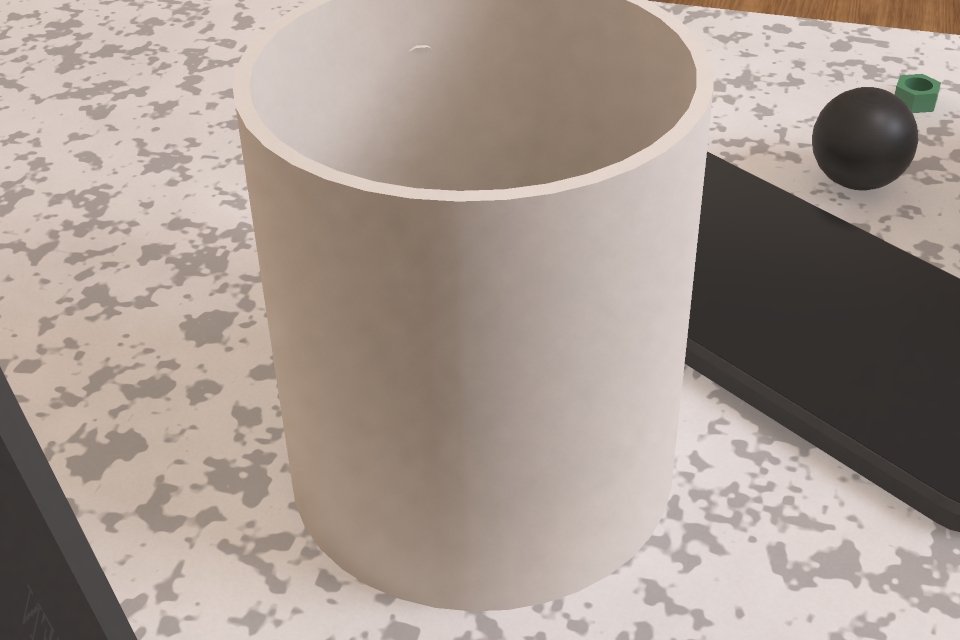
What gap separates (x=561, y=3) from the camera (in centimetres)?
27.4

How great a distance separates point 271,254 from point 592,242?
0.060 metres

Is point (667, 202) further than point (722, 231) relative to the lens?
No

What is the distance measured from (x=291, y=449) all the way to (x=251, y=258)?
103 millimetres

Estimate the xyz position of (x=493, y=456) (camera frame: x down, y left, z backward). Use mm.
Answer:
(25, -2, -245)

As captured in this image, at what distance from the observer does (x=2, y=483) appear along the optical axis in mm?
157

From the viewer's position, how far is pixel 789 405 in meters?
0.308

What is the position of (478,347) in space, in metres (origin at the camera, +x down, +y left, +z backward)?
(0.005, 0.000, -0.228)

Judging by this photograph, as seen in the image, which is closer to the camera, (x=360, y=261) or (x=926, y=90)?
(x=360, y=261)

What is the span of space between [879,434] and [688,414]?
0.144 feet

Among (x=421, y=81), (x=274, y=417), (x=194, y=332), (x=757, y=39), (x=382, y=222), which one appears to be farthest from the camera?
(x=757, y=39)

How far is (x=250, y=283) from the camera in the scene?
360 millimetres

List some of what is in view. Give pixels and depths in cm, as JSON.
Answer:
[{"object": "mug", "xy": [477, 311], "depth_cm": 22.3}]

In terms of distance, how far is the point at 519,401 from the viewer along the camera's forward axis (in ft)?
0.777

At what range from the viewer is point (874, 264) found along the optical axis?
34.8cm

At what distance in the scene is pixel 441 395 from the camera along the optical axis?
23.6 centimetres

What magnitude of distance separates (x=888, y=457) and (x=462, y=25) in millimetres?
132

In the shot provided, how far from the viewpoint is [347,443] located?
25.3 cm
